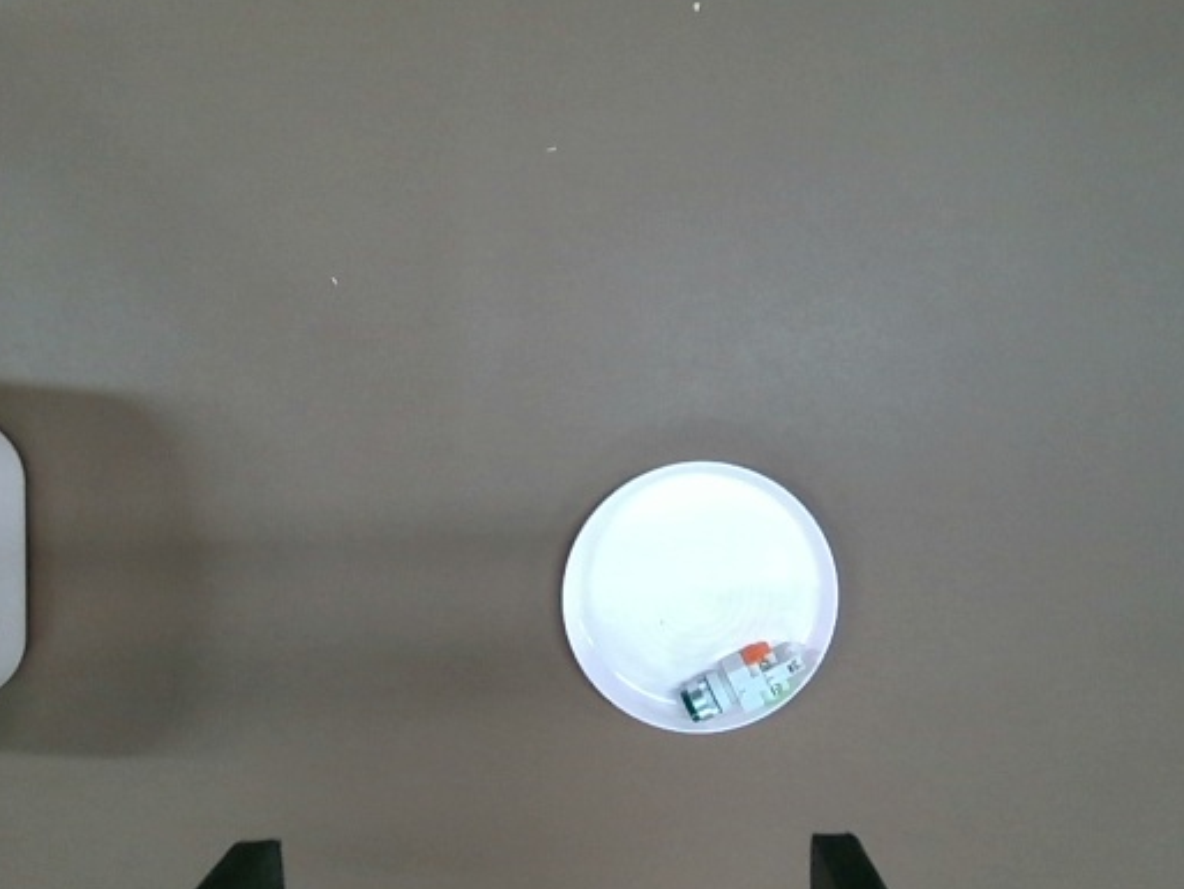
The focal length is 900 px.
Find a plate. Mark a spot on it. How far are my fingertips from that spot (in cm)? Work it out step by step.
Where the fingertips would meet: at (548, 853), depth ≈ 16.4 cm
Plate: at (702, 559), depth ≈ 60.9 cm
Ahead = object depth - fingertip depth = 60.9 - 16.4 = 44.5 cm
Right of the fingertips ≈ 7.6 cm
Down from the fingertips ≈ -3.8 cm
Total distance = √(ahead² + right² + down²) = √(44.5² + 7.6² + (-3.8)²) = 45.3 cm
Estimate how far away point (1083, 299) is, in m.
0.590
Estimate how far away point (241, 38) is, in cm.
57.4
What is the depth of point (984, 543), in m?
0.609
